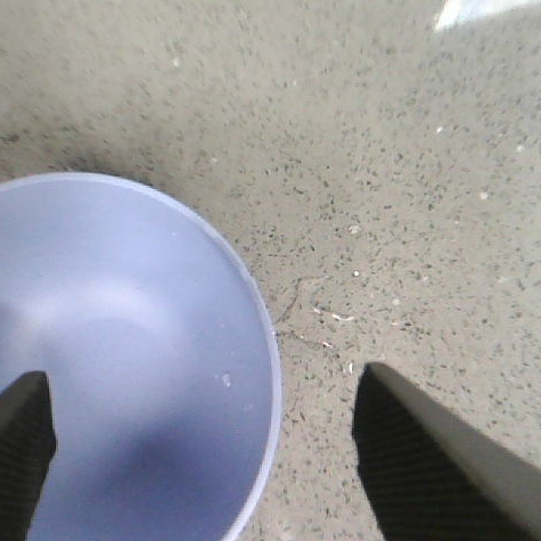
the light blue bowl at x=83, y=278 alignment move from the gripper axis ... left: 5.7 cm / down: 3.0 cm
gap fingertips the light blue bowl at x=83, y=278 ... 15.5 cm
